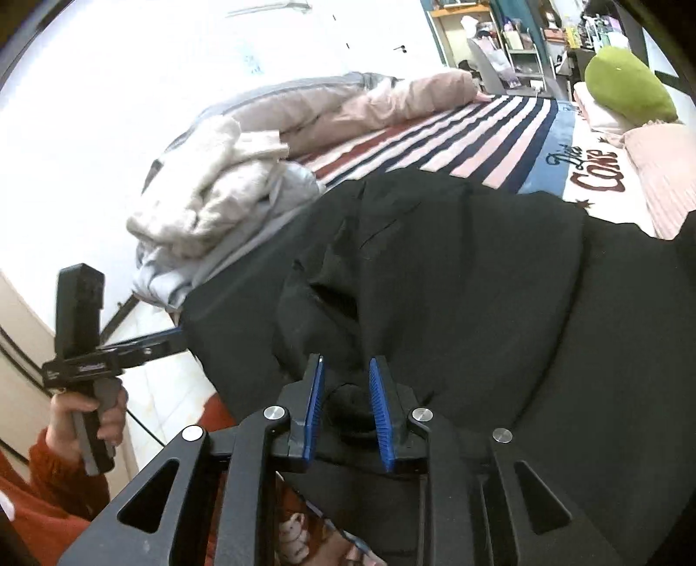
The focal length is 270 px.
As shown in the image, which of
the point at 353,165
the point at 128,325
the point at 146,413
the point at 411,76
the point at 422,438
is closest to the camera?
the point at 422,438

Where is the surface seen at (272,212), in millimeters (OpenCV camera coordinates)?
(-107, -126, 382)

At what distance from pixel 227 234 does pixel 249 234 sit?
0.04 meters

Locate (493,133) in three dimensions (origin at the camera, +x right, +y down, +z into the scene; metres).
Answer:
(0.365, -0.393, 0.490)

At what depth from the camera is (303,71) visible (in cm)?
231.3

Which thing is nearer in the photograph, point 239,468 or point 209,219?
point 239,468

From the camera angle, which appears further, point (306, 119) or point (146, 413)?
point (146, 413)

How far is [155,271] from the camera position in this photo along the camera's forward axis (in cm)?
32.8

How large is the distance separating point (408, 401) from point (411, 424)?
13 millimetres

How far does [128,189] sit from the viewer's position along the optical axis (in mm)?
1538

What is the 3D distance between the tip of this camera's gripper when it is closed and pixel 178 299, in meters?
0.28

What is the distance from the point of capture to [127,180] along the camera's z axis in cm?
150.2

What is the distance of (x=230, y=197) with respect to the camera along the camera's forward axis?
0.30m

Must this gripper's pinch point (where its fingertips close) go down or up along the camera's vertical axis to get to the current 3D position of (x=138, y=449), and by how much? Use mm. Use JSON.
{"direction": "down", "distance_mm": 666}

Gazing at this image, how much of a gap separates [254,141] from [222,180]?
115 mm

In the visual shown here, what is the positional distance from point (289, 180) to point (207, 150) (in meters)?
0.14

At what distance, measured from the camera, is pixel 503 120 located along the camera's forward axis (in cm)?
54.9

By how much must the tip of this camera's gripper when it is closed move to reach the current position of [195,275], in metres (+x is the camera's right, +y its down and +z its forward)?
(-0.198, -0.063, 0.188)

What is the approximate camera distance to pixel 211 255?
0.32m

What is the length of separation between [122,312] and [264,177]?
7.365 feet

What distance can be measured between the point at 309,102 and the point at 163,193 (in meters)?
0.55

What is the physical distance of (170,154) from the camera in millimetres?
330

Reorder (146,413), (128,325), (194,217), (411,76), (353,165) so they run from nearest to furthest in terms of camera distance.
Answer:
1. (194,217)
2. (353,165)
3. (411,76)
4. (146,413)
5. (128,325)

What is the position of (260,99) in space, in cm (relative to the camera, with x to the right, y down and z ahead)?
(-21.8, -51.8, 54.3)

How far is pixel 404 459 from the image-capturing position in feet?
0.20

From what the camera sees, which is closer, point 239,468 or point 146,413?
point 239,468

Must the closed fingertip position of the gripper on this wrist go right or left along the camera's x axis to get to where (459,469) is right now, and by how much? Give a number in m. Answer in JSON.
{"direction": "right", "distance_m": 0.027}
